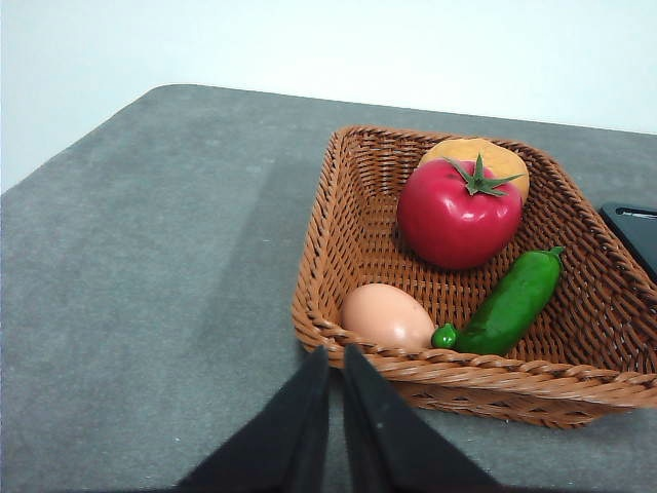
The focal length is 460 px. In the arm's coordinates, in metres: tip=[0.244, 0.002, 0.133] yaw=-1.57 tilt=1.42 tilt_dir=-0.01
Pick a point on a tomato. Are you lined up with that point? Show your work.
Tomato: pixel (459, 215)
Spot straight below the gripper: below the picture
Offset right in the picture ≈ 0.082 m
Offset up in the picture ≈ 0.179 m
Picture right, in the arm's axes = (cos(yaw), sin(yaw)) = (cos(-1.57), sin(-1.57)) = (0.001, -1.000)
Picture up, in the arm's axes = (-sin(yaw), cos(yaw)) = (1.000, 0.001)
Move = offset right * picture right + offset up * picture up = 0.082 * (0.001, -1.000) + 0.179 * (1.000, 0.001) = (0.179, -0.082) m
New position = tip + move = (0.244, 0.002) + (0.179, -0.082) = (0.423, -0.080) m
Length of the move = sqrt(0.179^2 + (-0.082)^2) = 0.197 m
Lined up (within 0.02 m)? 0.197 >= 0.02, so no
